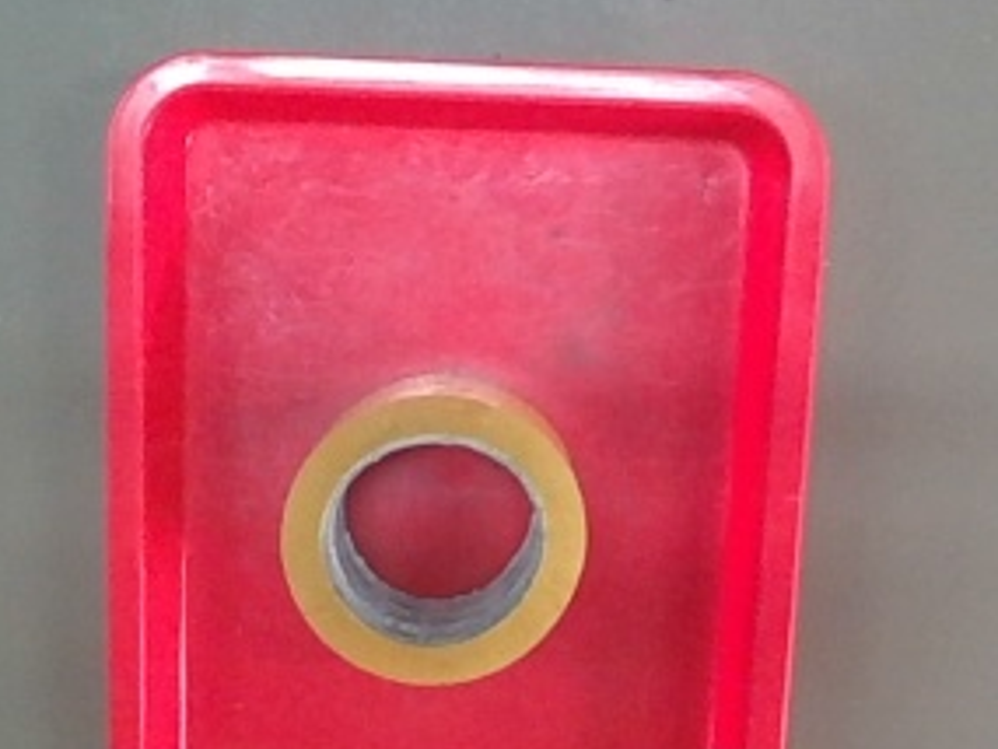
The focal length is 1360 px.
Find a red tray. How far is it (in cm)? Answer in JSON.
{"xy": [523, 274], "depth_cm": 52.9}
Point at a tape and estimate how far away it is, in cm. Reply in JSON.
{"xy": [397, 635], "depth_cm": 50.8}
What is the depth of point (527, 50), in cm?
51.8
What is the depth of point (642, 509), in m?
0.543
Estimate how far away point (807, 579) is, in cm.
54.8
